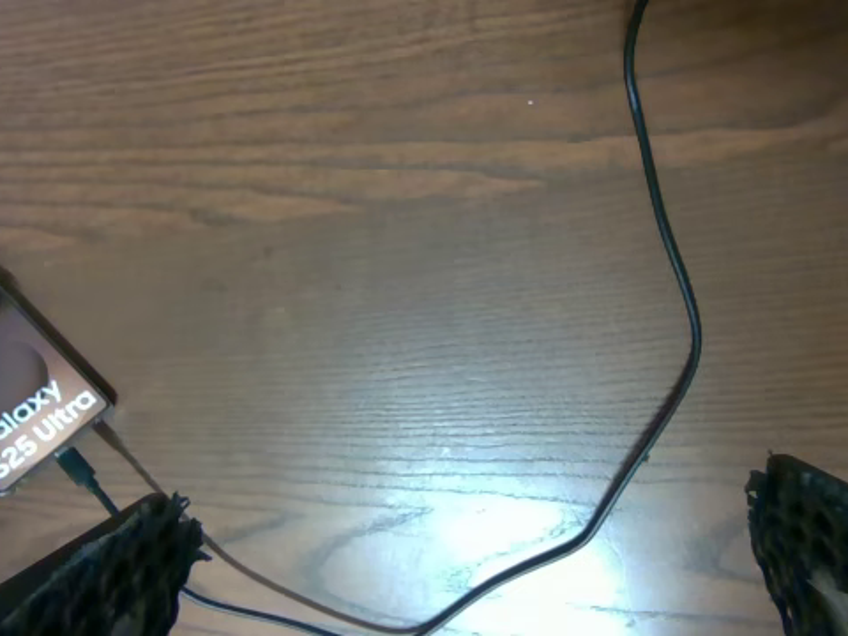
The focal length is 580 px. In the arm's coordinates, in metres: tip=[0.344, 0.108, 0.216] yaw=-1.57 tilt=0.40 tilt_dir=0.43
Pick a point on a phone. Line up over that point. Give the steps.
Phone: at (7, 396)
Spot straight below the gripper: (521, 352)
Offset right in the picture ≈ -0.326 m
Offset up in the picture ≈ -0.037 m
Picture right, in the arm's axes = (cos(yaw), sin(yaw)) = (cos(-1.57), sin(-1.57)) = (0.001, -1.000)
Picture up, in the arm's axes = (-sin(yaw), cos(yaw)) = (1.000, 0.001)
Move = offset right * picture right + offset up * picture up = -0.326 * (0.001, -1.000) + (-0.037) * (1.000, 0.001) = (-0.037, 0.326) m
Goal = tip + move = (0.344, 0.108) + (-0.037, 0.326) = (0.307, 0.434) m
Length of the move = sqrt((-0.037)^2 + 0.326^2) = 0.328 m
Lined up before moving (within 0.02 m)? 0.328 >= 0.02, so no
